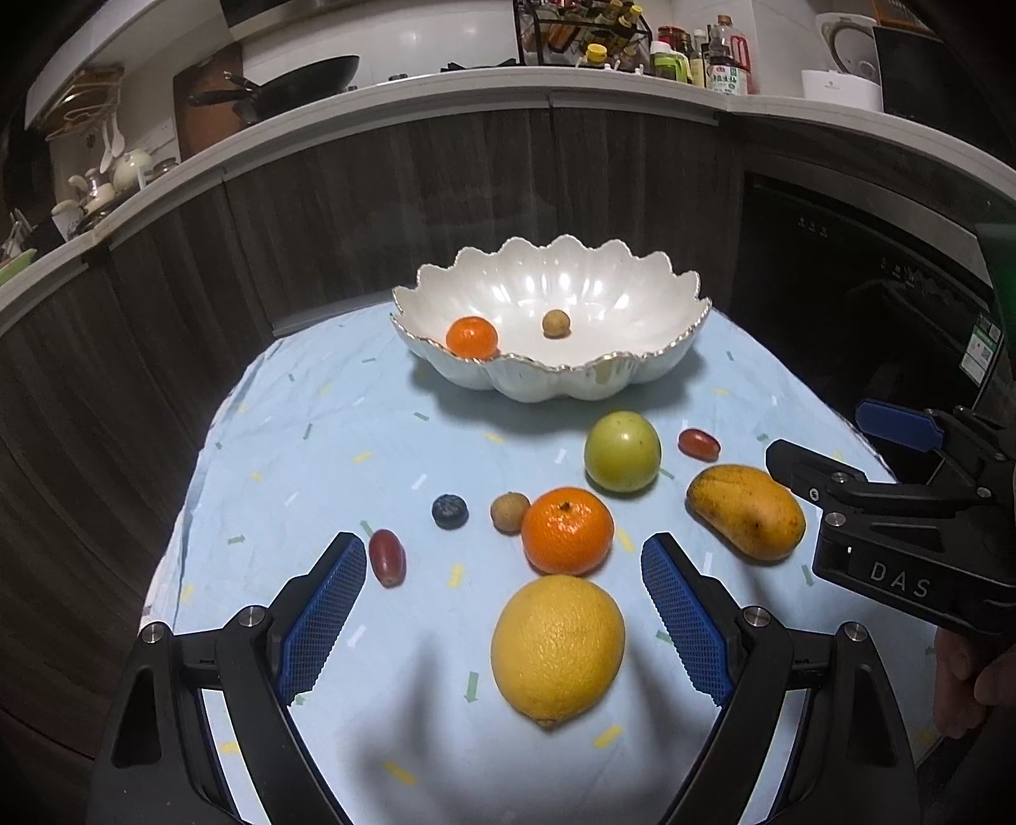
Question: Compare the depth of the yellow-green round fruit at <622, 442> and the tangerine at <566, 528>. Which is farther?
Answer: the yellow-green round fruit

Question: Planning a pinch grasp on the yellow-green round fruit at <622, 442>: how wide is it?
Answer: 4.6 cm

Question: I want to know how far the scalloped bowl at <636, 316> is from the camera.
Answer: 37.9 cm

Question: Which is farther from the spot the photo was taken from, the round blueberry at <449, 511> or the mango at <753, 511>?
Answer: the round blueberry

